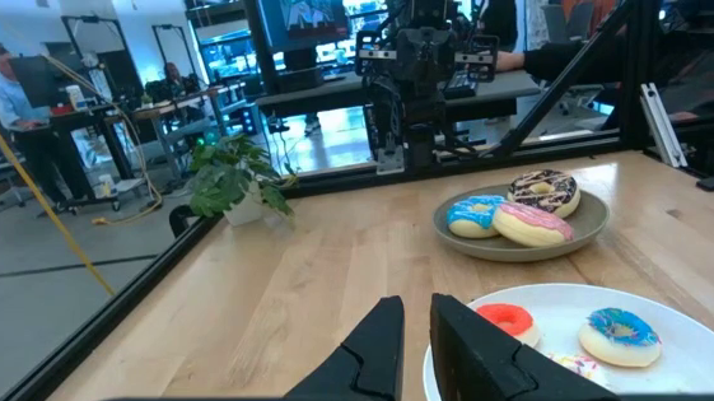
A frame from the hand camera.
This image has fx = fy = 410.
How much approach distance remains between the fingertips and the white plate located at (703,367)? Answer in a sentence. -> To be level with the white plate located at (703,367), the gripper must still advance 13.5 cm.
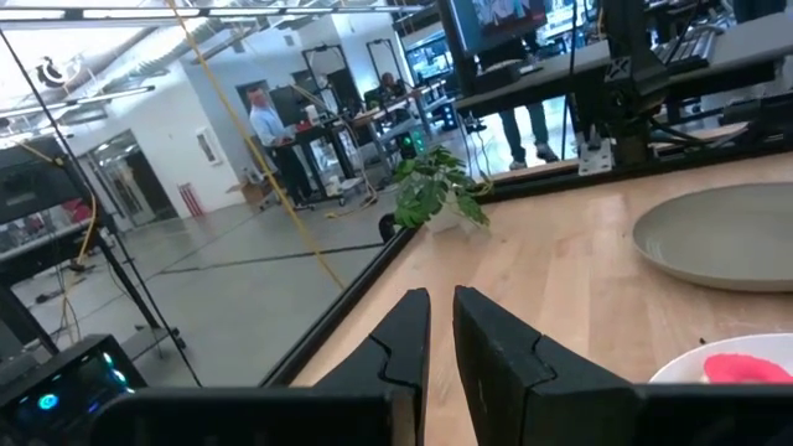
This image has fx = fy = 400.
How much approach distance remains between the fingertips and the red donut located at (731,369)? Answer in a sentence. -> To be level with the red donut located at (731,369), the gripper must still advance 12.1 cm.
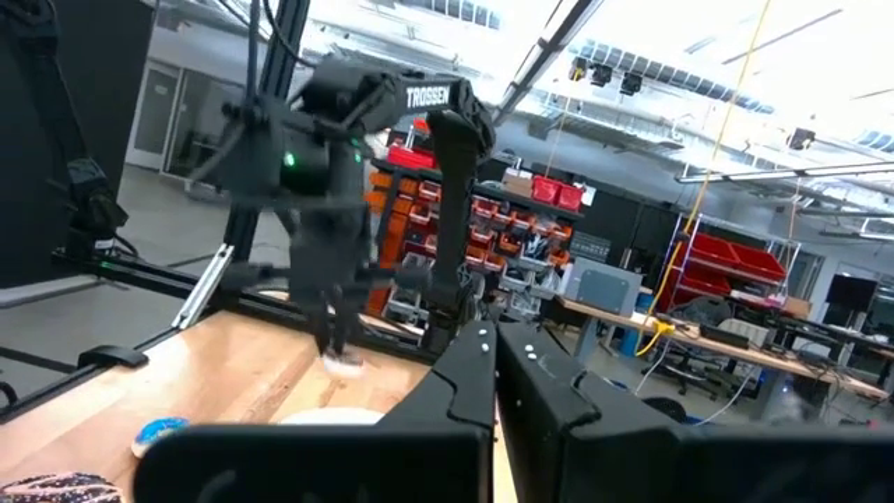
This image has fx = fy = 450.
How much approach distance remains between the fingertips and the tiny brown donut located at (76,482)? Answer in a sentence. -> To be level with the tiny brown donut located at (76,482), the gripper must still advance 12.8 cm.
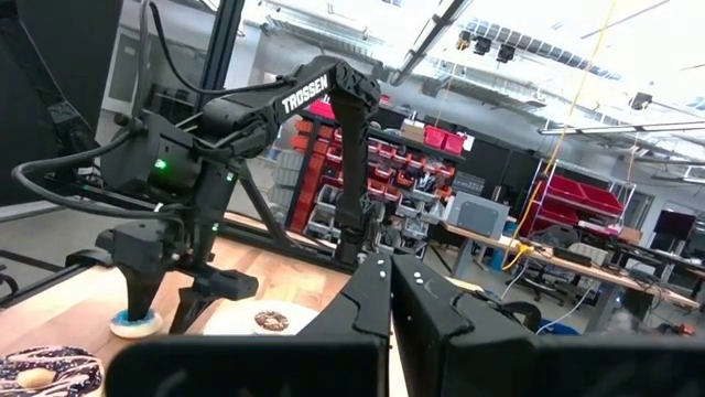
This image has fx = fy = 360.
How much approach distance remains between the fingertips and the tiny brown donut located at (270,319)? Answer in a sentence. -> To be level with the tiny brown donut located at (270,319), the gripper must still advance 28.4 cm.
